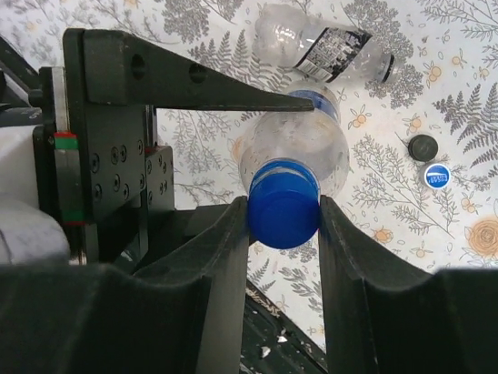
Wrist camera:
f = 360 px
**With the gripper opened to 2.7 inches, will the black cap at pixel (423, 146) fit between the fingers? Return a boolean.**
true

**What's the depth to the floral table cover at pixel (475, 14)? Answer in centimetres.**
Its depth is about 38.3 centimetres.

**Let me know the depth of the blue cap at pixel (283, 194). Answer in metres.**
Approximately 0.137 metres.

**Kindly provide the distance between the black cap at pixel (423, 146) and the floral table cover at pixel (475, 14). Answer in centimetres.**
I'd say 15.4 centimetres.

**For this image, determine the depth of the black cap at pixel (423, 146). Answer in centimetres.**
39.1 centimetres.

